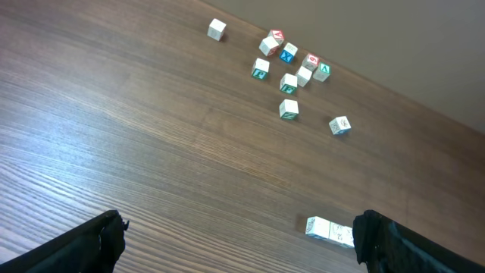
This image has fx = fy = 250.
What's the straight-line gap from fingertip to the green-faced cube at pixel (289, 106) in centimetres?
44.8 cm

